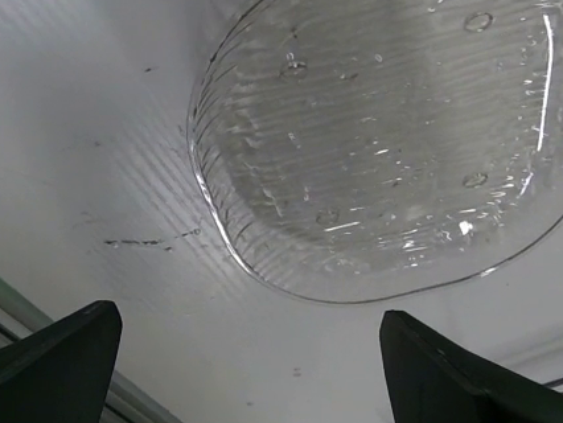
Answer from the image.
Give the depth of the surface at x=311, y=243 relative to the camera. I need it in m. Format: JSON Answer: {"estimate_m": 0.231}
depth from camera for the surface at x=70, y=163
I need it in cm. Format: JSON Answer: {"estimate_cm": 19.5}
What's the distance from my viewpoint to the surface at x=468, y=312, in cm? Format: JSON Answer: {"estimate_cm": 27.2}
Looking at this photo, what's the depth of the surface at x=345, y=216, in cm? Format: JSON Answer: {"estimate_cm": 22.3}
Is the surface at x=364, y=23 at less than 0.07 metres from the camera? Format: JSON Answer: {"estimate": false}
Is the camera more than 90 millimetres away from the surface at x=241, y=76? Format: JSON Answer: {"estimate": true}
